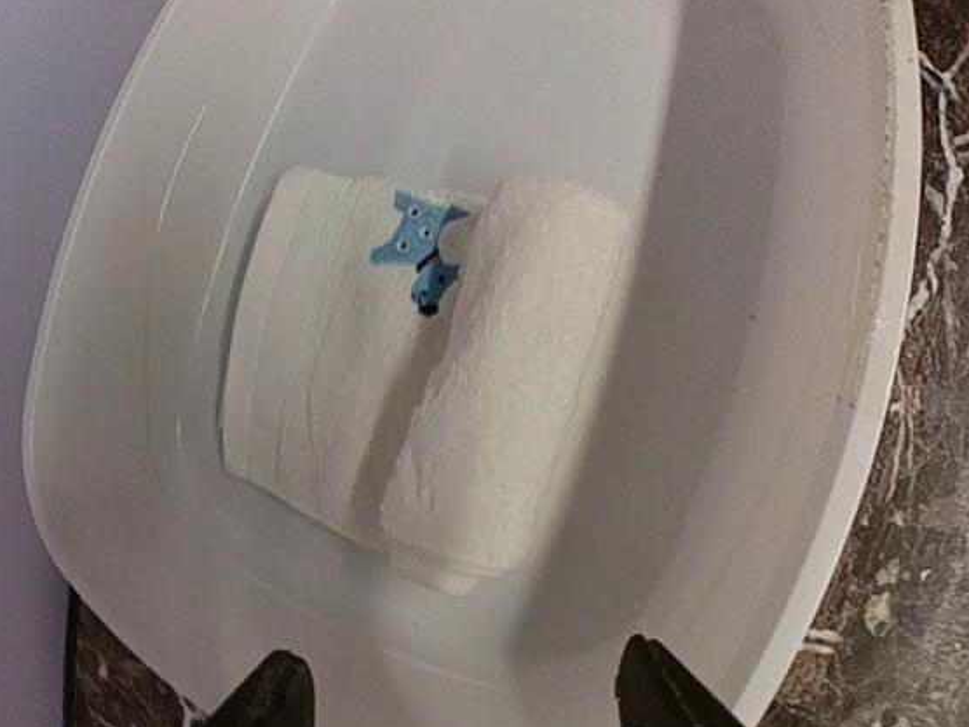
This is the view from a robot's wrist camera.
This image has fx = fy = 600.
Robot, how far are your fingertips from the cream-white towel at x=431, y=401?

approximately 10 cm

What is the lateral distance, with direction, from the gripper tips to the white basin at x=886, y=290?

right: 10 cm

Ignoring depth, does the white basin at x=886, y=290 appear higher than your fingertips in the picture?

yes

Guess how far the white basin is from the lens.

approximately 11 cm

